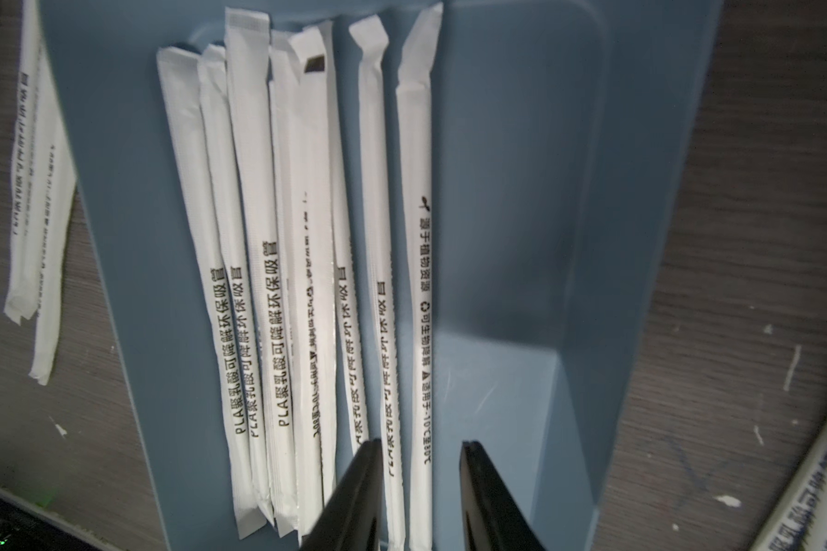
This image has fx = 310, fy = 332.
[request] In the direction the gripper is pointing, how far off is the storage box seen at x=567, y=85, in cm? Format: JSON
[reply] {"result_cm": 4.8}
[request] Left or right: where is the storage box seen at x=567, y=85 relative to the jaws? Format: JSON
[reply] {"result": "right"}
